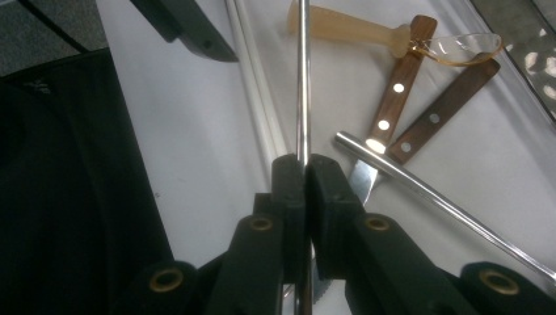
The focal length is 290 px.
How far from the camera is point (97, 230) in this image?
0.678 feet

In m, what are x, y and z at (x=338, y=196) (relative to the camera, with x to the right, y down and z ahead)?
(0.016, 0.010, 0.076)

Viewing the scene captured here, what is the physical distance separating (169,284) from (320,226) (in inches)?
1.56

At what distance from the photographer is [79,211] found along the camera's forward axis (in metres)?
0.206

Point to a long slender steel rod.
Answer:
[302,79]

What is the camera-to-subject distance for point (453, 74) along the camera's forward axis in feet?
0.621

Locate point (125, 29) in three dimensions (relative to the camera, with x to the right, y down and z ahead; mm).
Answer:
(-108, -90, 200)

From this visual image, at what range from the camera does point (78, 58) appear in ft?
0.961

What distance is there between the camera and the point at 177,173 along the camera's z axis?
0.566ft

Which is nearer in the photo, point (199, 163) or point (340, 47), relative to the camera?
point (199, 163)

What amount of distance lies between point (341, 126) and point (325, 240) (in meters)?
0.117

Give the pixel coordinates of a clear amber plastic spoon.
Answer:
(394, 36)

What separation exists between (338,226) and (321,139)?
10.9 cm

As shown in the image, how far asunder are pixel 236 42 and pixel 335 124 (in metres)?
0.088

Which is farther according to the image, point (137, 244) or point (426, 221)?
point (137, 244)

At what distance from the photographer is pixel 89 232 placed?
203mm

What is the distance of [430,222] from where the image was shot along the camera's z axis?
16.5 cm

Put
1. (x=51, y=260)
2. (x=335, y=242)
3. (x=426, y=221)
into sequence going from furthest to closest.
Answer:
(x=51, y=260)
(x=426, y=221)
(x=335, y=242)

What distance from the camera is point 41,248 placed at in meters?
0.184
